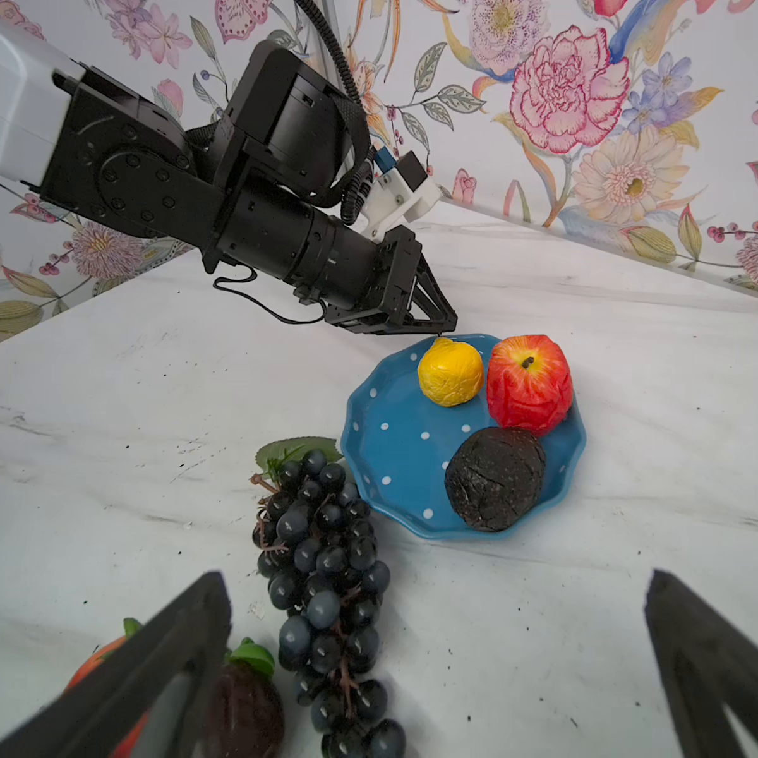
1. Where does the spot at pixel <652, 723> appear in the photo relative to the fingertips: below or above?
Below.
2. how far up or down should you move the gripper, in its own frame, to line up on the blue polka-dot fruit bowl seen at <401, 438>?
Down: 12.6 cm.
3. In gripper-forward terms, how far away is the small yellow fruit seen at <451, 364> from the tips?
About 25.5 cm.
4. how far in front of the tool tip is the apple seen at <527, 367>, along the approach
About 21.7 cm.
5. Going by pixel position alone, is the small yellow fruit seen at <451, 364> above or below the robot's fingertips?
Above.
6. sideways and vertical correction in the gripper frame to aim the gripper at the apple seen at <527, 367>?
Right: 6.5 cm / down: 5.4 cm.
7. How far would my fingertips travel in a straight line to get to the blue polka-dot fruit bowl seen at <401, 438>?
About 26.8 cm.
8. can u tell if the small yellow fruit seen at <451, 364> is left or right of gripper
Right.
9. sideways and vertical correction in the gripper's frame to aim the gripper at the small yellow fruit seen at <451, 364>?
Right: 1.1 cm / down: 7.1 cm.
